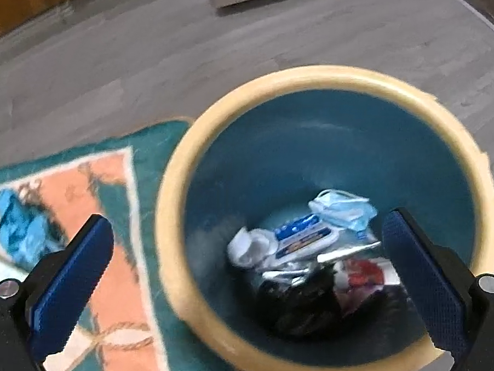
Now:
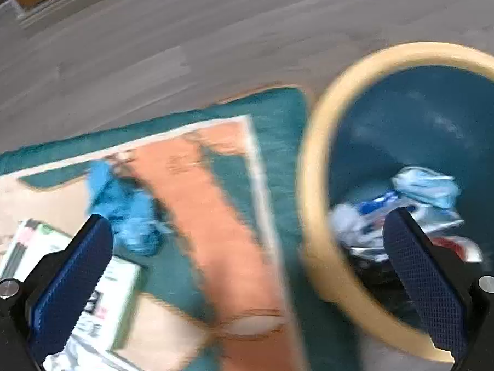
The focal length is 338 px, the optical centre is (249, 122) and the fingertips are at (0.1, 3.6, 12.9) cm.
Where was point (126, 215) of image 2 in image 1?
[24, 234]
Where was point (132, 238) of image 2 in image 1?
[30, 253]
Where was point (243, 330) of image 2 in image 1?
[119, 340]
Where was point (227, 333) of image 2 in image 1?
[106, 342]
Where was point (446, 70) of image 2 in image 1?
[330, 93]
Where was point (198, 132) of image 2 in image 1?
[89, 163]
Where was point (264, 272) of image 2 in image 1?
[134, 289]
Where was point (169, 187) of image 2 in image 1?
[66, 211]
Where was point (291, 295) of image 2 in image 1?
[155, 311]
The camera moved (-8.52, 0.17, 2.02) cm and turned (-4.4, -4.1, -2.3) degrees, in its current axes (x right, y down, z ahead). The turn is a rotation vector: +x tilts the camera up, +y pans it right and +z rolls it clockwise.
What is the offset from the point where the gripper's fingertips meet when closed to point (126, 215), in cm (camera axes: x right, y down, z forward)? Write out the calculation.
Match in image 1: (24, 234)
Lens distortion: too large to triangulate
Depth ≈ 22.1 cm
Right of the camera ≈ -8.7 cm
Down from the camera ≈ 6.6 cm
From the fingertips = (right, down, depth) - fingertips = (-8.7, 6.6, 22.1) - (0.1, 3.6, 12.9) = (-8.8, 3.0, 9.2) cm
Would closing now pinch that exact spot? no
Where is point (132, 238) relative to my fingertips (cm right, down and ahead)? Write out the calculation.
Match in image 1: (30, 253)
Lens distortion: too large to triangulate
Depth ≈ 21.6 cm
Right of the camera ≈ -8.1 cm
Down from the camera ≈ 8.1 cm
From the fingertips = (right, down, depth) - fingertips = (-8.1, 8.1, 21.6) - (0.1, 3.6, 12.9) = (-8.2, 4.5, 8.7) cm
Would closing now pinch that exact spot? no
